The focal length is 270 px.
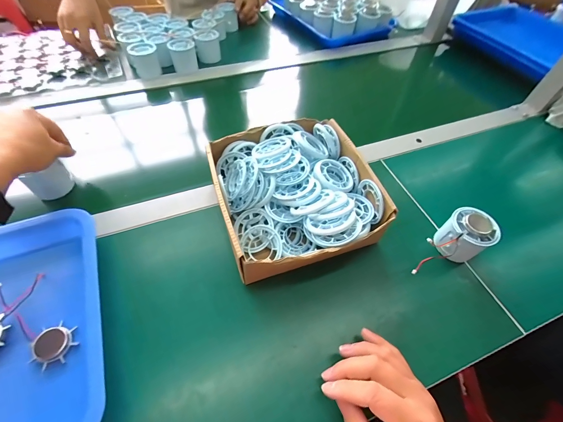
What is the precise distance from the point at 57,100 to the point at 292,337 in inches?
24.60

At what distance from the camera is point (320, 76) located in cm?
99.2

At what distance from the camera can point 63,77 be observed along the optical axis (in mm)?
558

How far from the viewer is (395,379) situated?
238mm

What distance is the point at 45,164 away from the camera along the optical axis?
32.1cm

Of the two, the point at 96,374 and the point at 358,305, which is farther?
the point at 358,305

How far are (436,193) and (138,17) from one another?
106.3 cm

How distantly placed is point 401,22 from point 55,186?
924mm

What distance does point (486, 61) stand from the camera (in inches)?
26.45

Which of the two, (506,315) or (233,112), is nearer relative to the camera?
(506,315)

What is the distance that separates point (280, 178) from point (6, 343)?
1.125 ft

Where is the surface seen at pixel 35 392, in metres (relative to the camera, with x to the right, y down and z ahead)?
(-0.230, 0.170, 0.255)

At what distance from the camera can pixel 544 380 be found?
1.886ft

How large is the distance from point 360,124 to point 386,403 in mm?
962

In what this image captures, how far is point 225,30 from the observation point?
71.5cm

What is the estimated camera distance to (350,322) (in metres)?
0.32

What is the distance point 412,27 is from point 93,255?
0.96 meters

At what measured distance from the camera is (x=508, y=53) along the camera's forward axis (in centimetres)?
60.9

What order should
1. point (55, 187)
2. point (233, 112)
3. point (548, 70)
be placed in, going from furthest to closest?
1. point (233, 112)
2. point (548, 70)
3. point (55, 187)

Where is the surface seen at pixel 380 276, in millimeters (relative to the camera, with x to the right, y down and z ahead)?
(123, 81, 339)

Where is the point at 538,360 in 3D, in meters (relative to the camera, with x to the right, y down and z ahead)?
(0.556, 0.323, 0.590)

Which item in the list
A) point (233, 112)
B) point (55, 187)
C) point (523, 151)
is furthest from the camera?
point (233, 112)

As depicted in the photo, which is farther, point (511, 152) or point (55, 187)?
point (511, 152)
